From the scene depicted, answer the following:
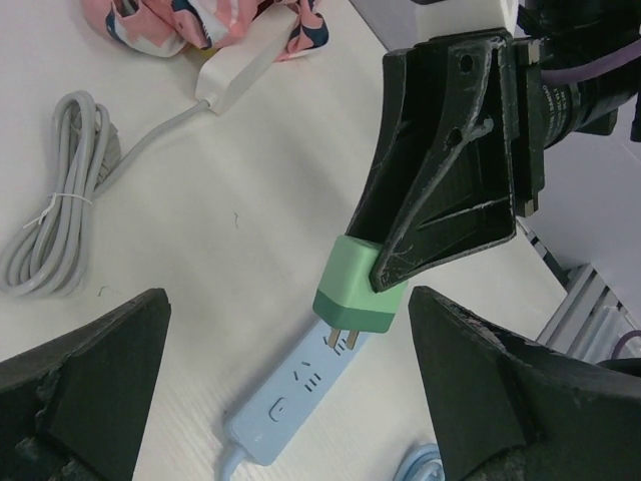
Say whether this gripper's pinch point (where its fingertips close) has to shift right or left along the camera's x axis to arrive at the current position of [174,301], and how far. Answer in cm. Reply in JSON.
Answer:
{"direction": "left", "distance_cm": 11.0}

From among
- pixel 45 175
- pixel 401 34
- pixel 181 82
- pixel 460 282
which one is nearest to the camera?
pixel 45 175

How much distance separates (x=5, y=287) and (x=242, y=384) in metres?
0.188

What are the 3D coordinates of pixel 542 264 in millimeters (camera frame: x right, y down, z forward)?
(304, 33, 612)

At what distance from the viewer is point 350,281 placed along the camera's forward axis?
218mm

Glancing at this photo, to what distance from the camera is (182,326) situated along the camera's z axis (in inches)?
13.69

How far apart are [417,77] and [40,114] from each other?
0.318 metres

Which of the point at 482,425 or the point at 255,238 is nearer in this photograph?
the point at 482,425

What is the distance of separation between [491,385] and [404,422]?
1.170 feet

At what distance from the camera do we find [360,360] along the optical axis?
0.416m

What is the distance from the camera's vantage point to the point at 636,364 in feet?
1.305

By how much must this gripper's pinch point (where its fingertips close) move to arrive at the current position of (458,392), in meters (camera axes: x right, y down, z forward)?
(0.045, 0.018, -0.041)

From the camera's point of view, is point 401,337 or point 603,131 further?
point 401,337

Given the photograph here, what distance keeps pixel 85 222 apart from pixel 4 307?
0.264ft

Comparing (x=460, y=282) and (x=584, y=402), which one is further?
(x=460, y=282)

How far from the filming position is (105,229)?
0.347 metres

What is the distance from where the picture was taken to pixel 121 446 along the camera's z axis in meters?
0.104

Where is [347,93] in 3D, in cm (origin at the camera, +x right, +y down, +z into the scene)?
(3.3, -18.7, 55.5)

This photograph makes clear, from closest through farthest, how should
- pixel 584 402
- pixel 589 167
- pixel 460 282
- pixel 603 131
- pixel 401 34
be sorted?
pixel 584 402
pixel 603 131
pixel 460 282
pixel 589 167
pixel 401 34

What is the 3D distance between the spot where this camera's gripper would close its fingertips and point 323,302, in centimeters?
8.2

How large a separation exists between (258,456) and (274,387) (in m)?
0.050

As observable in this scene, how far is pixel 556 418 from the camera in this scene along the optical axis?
69 mm

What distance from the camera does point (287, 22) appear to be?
0.470m

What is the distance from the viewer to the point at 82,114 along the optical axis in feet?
1.058

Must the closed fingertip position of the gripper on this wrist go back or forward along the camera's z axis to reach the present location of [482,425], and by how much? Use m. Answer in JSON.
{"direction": "back", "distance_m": 0.054}

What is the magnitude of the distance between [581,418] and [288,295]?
13.78 inches

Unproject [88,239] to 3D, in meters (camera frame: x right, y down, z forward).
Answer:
(-0.176, 0.000, 0.316)
